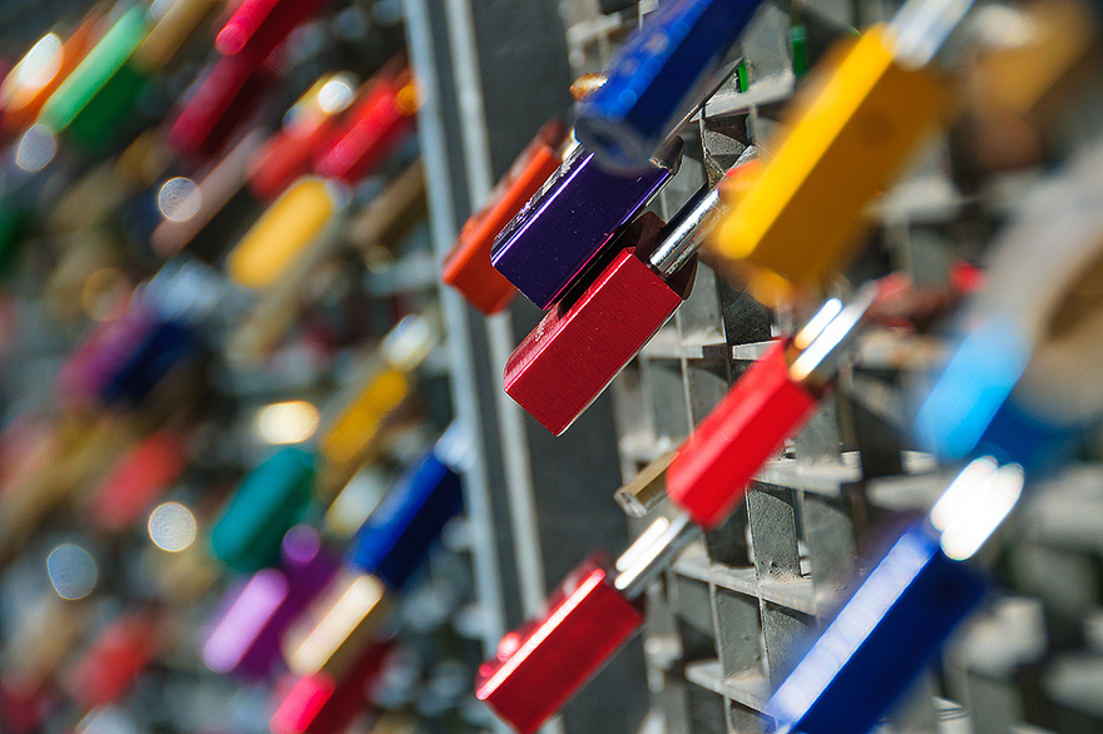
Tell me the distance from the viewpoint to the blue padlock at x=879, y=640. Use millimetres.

207 mm.

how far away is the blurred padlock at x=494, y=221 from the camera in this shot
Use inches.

10.6 in.

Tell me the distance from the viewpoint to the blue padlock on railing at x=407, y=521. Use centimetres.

36.1 cm.

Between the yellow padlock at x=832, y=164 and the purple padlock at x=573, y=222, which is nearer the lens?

The yellow padlock.

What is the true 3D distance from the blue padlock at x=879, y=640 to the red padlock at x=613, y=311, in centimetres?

6.1 cm.

